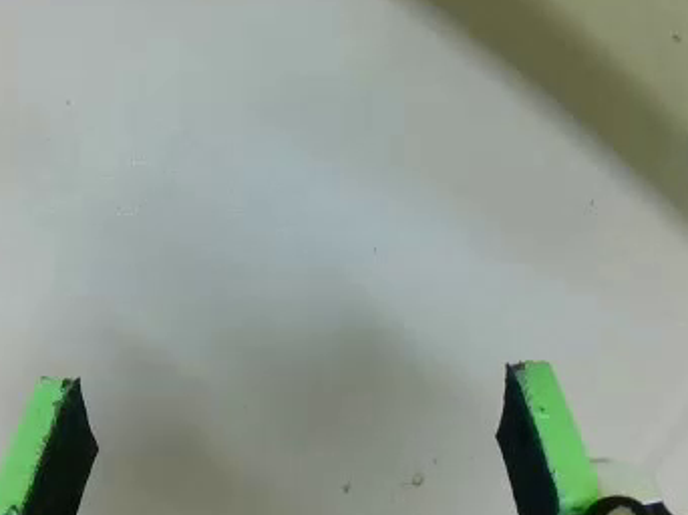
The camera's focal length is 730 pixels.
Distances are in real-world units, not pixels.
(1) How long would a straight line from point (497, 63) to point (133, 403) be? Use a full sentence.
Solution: Taking depth into account, point (497, 63) and point (133, 403) are 7.1 inches apart.
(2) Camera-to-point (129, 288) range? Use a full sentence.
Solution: The camera depth at point (129, 288) is 9.3 inches.
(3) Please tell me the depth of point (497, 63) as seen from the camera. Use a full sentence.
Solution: Point (497, 63) has a depth from the camera of 10.4 inches.
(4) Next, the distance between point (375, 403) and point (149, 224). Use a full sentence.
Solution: Measured point to point, point (375, 403) and point (149, 224) are 3.9 inches apart.
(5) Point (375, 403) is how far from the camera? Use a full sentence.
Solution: The z-distance from the camera to point (375, 403) is 10.0 inches.
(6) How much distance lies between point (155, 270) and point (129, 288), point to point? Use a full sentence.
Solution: Point (129, 288) lies at a distance from point (155, 270) of about 0.4 inches.
